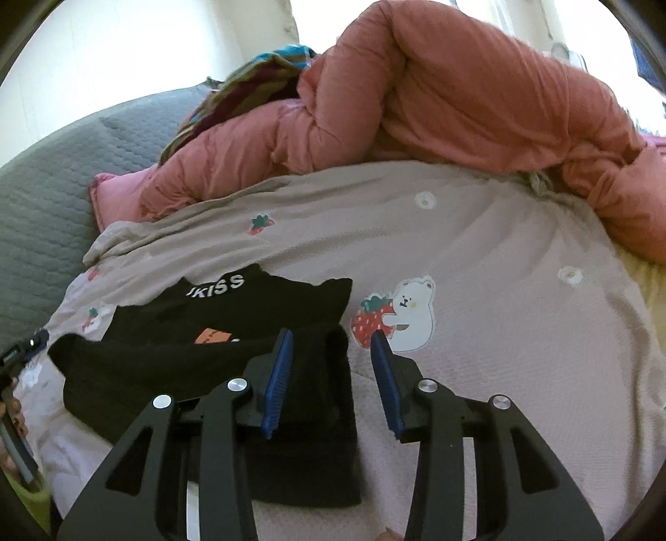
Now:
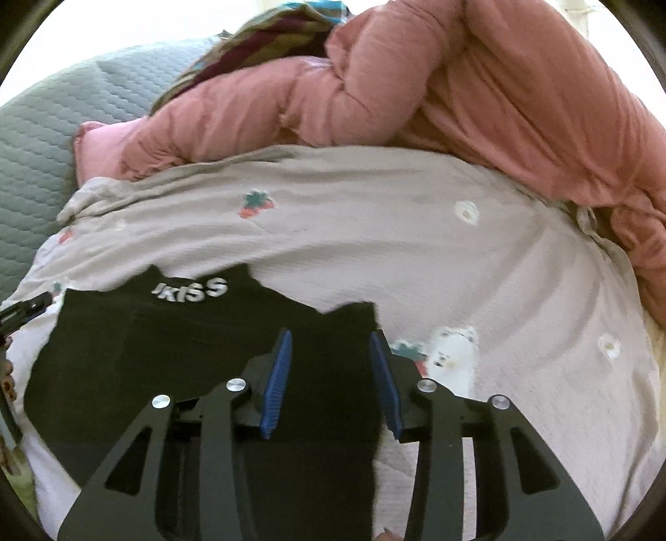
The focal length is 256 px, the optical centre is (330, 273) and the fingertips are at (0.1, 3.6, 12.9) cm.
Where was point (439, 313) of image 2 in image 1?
[404, 273]
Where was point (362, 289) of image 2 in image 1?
[344, 266]
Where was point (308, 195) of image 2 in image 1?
[301, 211]
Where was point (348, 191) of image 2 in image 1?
[332, 203]
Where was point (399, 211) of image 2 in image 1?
[372, 210]
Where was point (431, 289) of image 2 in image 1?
[396, 257]
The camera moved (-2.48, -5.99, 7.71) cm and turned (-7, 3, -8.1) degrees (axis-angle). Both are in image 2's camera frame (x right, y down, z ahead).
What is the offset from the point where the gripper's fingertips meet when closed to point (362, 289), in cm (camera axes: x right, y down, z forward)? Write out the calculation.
In image 1: (344, 266)
Lens distortion: small
Without the rotation = (344, 266) rotated by (7, -3, 8.1) degrees = (334, 236)
Shift in y = 236 - 289 = -53 px
Pixels from centre = 236 - 273 = -37 px
Depth = (focal length * move down - pixels from centre * move ahead) / shift = (256 * (-5.99) - (-37) * 7.71) / (-53) = (-1533.44 - (-285.27)) / (-53) = -1248.17 / (-53) = 23.6 cm
Right of the camera = (x - centre x) * depth / focal length = (362 - 330) * 23.6 / 256 = 3.0 cm
Down from the camera = (y - centre y) * depth / focal length = (289 - 273) * 23.6 / 256 = 1.5 cm
Offset = (right, down, depth) - fingertips = (3.0, 1.5, 23.6) - (0.1, 3.6, 12.9) = (2.9, -2.1, 10.7) cm
Between the fingers? no
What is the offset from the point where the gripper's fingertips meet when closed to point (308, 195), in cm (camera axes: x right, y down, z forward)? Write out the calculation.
In image 1: (301, 211)
Lens distortion: small
Without the rotation = (301, 211) rotated by (7, -3, 8.1) degrees = (298, 172)
Shift in y = 172 - 195 = -23 px
Pixels from centre = 172 - 273 = -101 px
Depth = (focal length * move down - pixels from centre * move ahead) / shift = (256 * (-5.99) - (-101) * 7.71) / (-23) = (-1533.44 - (-778.71)) / (-23) = -754.73 / (-23) = 32.8 cm
Right of the camera ≈ -3.0 cm
Down from the camera ≈ -10.3 cm
Offset = (right, down, depth) - fingertips = (-3.0, -10.3, 32.8) - (0.1, 3.6, 12.9) = (-3.1, -13.9, 19.9) cm
Between the fingers? no
